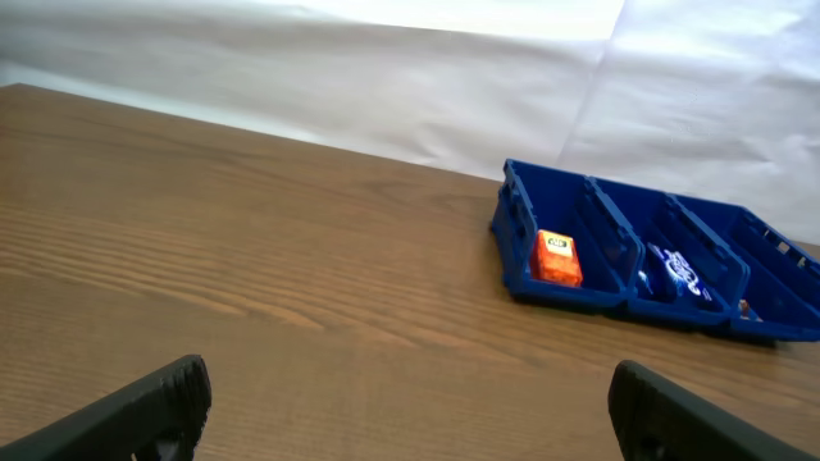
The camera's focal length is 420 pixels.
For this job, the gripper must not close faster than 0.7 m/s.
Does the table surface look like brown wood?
Yes, the table surface looks like brown wood.

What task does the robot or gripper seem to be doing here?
It seems to be sorting small packaged items into or out of the compartments.

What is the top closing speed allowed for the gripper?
The gripper may close at no more than 0.7 m/s.

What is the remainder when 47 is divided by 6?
The remainder is 5.

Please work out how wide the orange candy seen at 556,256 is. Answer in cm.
4.4 cm

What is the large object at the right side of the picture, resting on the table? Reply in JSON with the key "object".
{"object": "blue bin with three compartments"}

